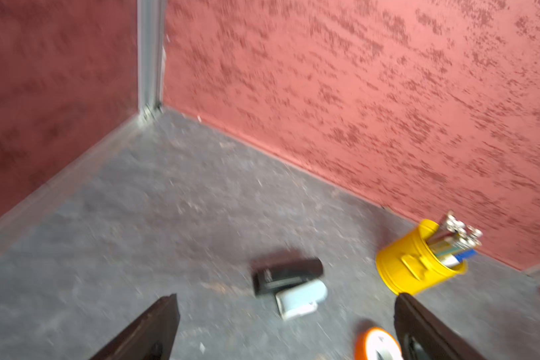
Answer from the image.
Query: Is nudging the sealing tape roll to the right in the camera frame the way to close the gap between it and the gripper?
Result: no
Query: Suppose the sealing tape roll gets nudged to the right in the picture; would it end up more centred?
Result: no
